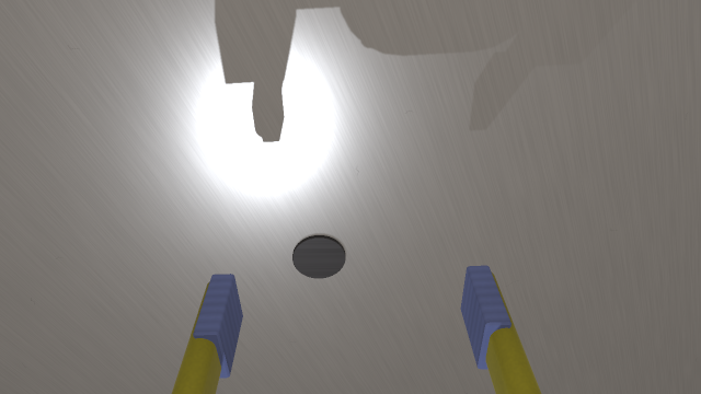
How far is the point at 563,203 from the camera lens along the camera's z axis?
0.202 m

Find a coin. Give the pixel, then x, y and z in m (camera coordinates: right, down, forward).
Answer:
[319,256], at (-0.014, 0.026, 0.208)

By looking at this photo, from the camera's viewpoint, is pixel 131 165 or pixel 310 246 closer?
pixel 131 165

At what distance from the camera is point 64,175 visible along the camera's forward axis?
0.182 metres

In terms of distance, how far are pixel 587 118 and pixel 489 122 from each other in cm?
3.8

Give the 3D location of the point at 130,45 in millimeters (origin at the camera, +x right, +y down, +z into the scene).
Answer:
(-73, -50, 158)

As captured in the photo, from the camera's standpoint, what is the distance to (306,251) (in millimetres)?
206

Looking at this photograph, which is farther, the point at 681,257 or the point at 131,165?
the point at 681,257

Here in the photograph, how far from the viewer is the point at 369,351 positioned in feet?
0.807

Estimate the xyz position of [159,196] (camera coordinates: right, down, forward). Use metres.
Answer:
(-0.076, 0.000, 0.190)

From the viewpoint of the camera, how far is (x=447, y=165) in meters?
0.189

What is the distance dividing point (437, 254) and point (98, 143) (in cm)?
14.5

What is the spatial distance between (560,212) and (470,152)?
0.053 metres

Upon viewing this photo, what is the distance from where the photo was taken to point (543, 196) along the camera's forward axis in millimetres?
200

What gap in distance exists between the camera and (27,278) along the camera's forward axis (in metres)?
0.208

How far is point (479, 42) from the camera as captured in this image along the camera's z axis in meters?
0.164

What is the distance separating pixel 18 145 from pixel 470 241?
18.2 cm

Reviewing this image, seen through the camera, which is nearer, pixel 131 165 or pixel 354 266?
pixel 131 165
